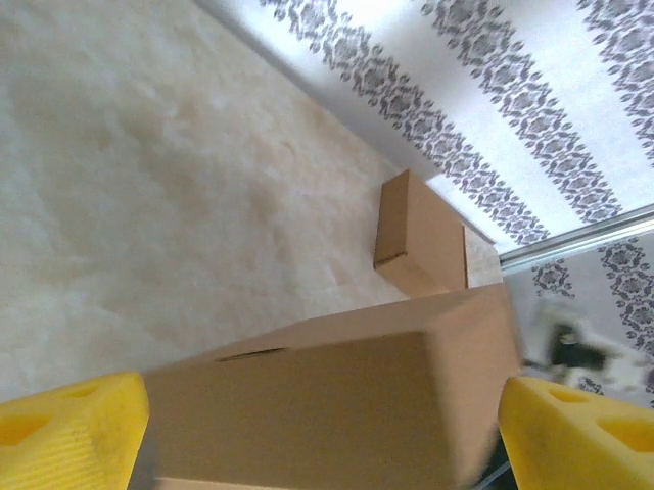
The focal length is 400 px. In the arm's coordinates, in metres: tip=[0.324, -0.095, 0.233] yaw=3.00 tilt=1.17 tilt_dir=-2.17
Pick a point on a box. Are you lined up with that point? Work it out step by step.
Box: pixel (337, 399)
Going straight down, the gripper lands at: (42, 439)
Gap right in the picture ≈ 0.043 m
Gap up in the picture ≈ 0.008 m
Picture right, in the arm's axes = (cos(yaw), sin(yaw)) = (cos(3.00), sin(3.00)) = (-0.990, 0.141)
Picture up, in the arm's axes = (-sin(yaw), cos(yaw)) = (-0.141, -0.990)
Move = gap right · picture right + gap up · picture up = 0.043 · (-0.990, 0.141) + 0.008 · (-0.141, -0.990) = (-0.044, -0.002) m
New position = tip + move = (0.324, -0.095) + (-0.044, -0.002) = (0.280, -0.097) m
Distance to move = √((-0.044)² + (-0.002)²) = 0.044 m
Lined up (within 0.02 m)? 0.044 ≥ 0.02, so no
